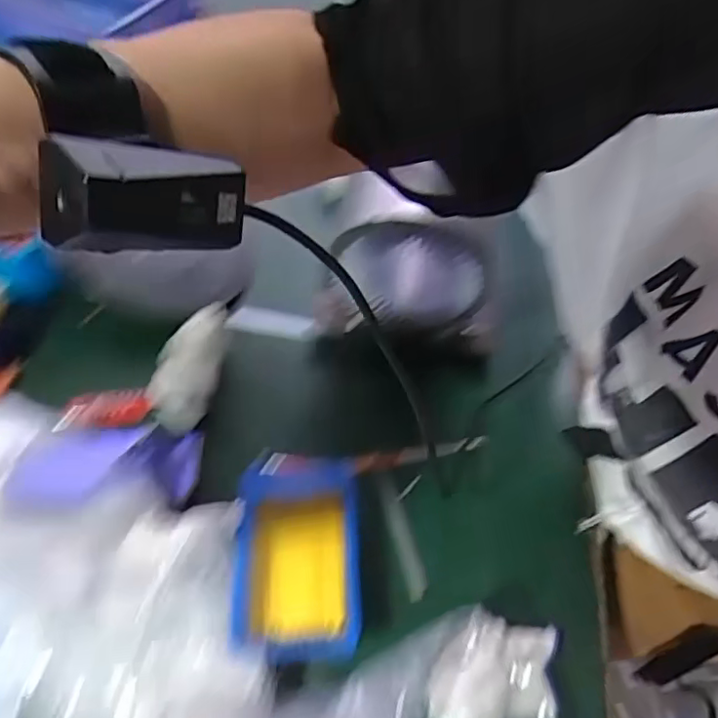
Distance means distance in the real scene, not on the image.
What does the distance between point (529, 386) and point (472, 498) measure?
0.428ft

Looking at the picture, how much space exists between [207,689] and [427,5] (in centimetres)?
43.8

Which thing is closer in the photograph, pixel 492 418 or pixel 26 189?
pixel 26 189

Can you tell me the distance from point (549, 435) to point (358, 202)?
1.028ft

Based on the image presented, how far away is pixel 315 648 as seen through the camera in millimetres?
449

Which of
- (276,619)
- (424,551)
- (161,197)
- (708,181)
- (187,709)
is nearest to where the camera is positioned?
(161,197)

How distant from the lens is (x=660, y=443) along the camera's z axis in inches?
10.48

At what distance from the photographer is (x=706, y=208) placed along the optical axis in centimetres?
21.9

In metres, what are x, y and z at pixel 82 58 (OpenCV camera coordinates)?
(-0.096, -0.104, 0.202)

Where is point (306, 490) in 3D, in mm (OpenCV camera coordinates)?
(-48, 121, 538)

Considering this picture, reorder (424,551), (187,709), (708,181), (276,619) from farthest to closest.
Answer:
(424,551)
(276,619)
(187,709)
(708,181)

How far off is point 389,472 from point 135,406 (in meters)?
0.267

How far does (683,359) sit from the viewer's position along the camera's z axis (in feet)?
0.789

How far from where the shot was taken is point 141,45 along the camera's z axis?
0.239 metres

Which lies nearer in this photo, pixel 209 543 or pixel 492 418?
pixel 209 543

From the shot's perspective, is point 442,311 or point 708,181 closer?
point 708,181

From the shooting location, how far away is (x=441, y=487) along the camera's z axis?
0.573 meters

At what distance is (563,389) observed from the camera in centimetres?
60.8

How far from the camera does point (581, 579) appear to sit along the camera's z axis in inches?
22.02

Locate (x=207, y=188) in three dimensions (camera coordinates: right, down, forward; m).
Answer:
(-0.053, -0.059, 0.203)

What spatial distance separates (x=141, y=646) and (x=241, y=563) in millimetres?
98

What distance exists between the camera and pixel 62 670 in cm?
43.0

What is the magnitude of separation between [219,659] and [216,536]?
0.332ft
